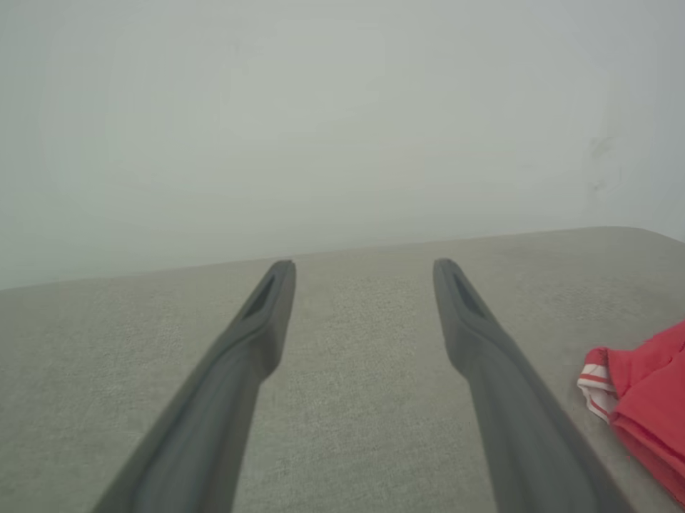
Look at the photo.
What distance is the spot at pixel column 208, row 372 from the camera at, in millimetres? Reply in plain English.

Measured from the camera, the spot at pixel column 208, row 372 is 71 mm away.

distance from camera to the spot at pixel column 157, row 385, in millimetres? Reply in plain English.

The spot at pixel column 157, row 385 is at a depth of 269 mm.

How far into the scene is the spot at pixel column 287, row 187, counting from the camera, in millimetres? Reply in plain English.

Measured from the camera, the spot at pixel column 287, row 187 is 609 mm away.

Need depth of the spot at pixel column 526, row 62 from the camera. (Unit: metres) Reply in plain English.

Looking through the camera, the spot at pixel column 526, row 62 is about 0.578 m away.

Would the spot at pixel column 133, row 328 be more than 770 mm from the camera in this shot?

No

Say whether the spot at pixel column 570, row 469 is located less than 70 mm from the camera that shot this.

Yes

